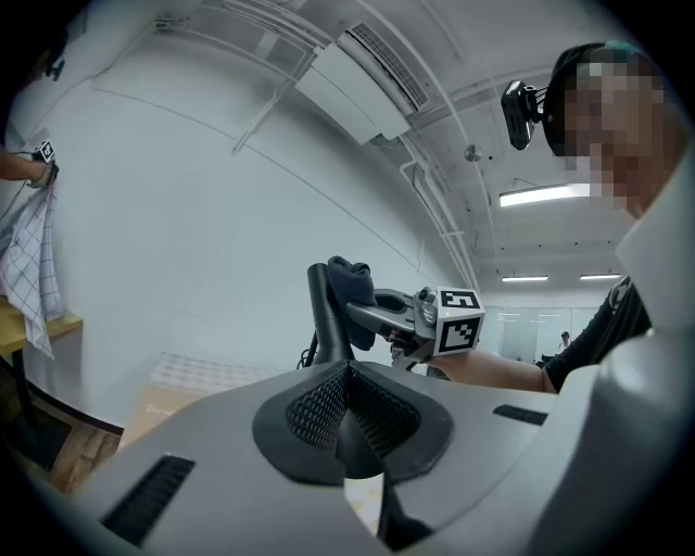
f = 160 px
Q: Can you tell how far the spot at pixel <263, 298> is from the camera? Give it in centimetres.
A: Looks like 99.0 cm.
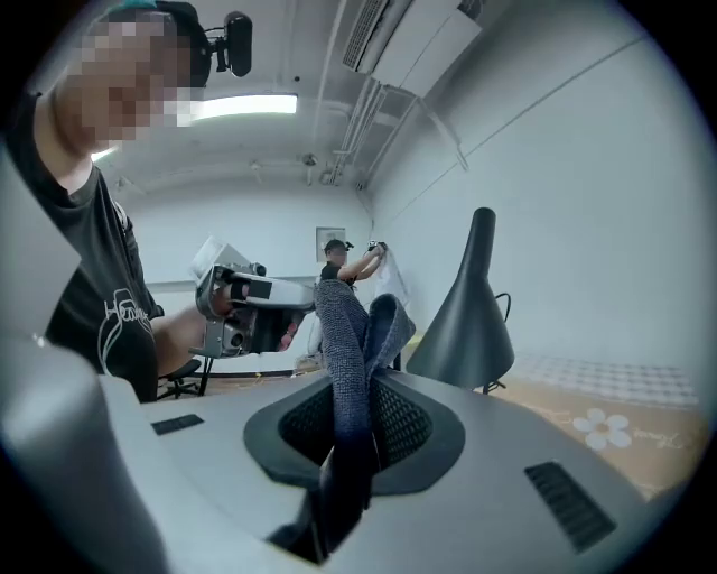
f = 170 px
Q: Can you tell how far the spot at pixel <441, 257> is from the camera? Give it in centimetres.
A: Looks like 140.9 cm.
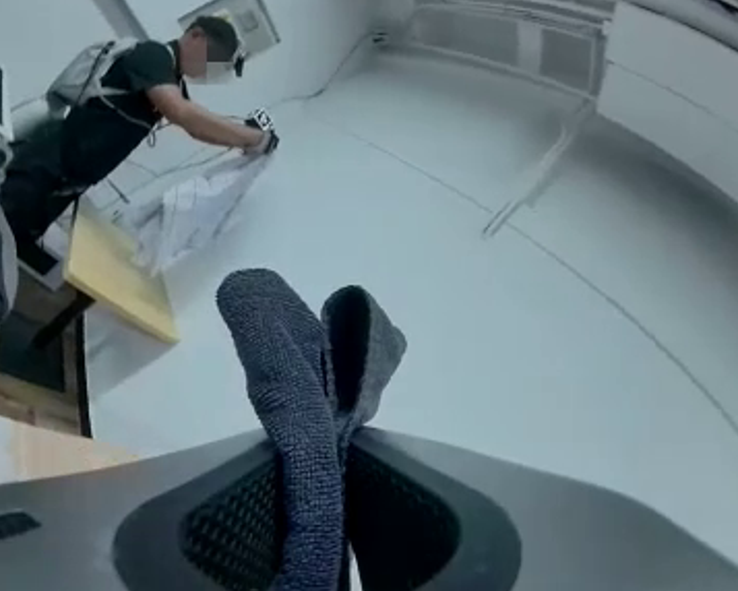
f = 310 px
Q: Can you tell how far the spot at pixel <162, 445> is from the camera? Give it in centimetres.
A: Looks like 103.8 cm.
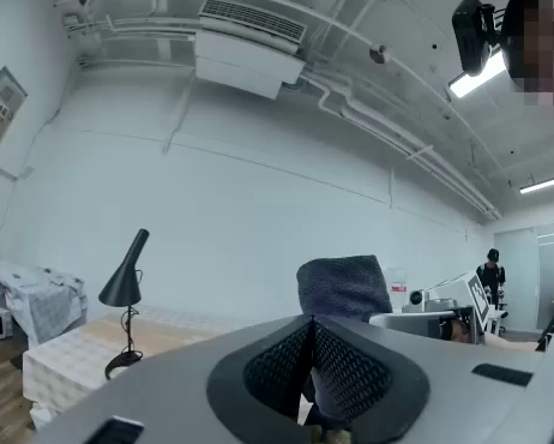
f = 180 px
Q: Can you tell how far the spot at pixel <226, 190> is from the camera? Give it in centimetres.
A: Looks like 162.0 cm.
